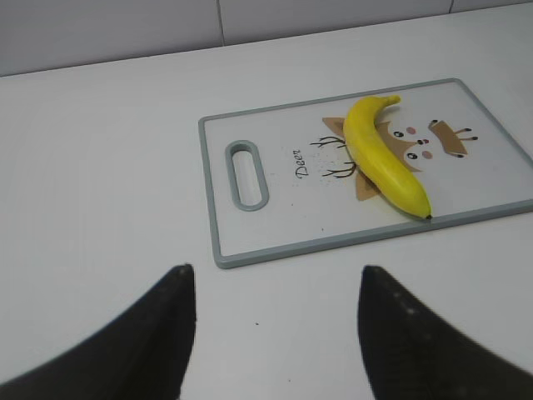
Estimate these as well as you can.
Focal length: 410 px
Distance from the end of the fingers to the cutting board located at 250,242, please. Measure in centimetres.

My estimate: 29.0cm.

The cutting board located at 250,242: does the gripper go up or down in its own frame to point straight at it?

Move down.

